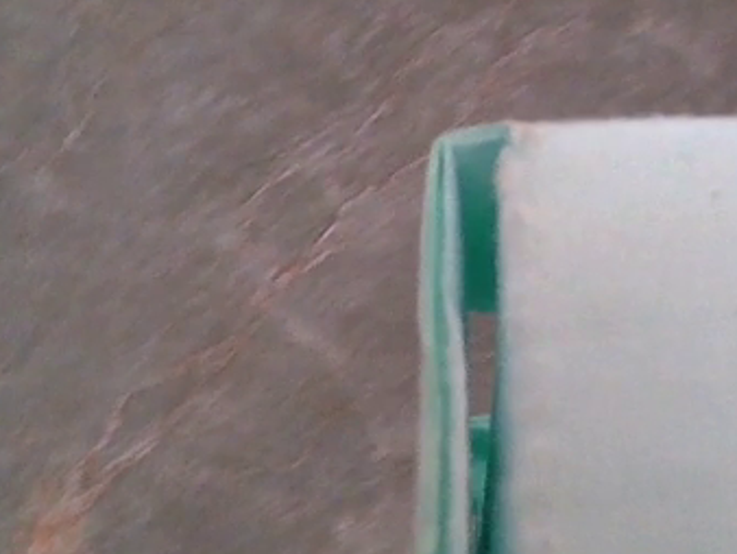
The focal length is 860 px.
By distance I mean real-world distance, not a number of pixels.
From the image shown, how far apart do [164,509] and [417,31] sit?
144 millimetres

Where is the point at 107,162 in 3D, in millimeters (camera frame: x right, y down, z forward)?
(-58, -25, 203)

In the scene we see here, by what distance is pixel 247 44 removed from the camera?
22.8 cm

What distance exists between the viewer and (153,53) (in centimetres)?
22.3

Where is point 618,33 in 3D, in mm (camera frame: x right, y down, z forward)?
(73, -71, 249)

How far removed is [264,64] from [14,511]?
123mm

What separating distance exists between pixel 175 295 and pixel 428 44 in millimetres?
102

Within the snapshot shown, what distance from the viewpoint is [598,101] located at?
23.2 cm

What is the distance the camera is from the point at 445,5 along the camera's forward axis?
0.808 feet

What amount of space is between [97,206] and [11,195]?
17 millimetres

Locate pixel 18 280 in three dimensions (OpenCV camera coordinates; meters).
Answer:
(-0.070, 0.001, 0.183)

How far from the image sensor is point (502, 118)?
0.224m

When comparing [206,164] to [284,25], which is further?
[284,25]

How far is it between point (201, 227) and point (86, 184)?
27 mm

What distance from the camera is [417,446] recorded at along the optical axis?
171 millimetres

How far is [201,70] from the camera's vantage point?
22.2 cm

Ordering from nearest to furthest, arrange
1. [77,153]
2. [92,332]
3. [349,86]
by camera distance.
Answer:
[92,332] → [77,153] → [349,86]

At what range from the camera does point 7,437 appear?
164mm

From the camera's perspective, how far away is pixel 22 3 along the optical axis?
0.228 m

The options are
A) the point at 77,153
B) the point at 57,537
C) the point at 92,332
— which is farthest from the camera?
the point at 77,153

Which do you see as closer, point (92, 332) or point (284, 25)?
point (92, 332)

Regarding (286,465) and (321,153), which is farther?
(321,153)

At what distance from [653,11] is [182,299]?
16.7 cm
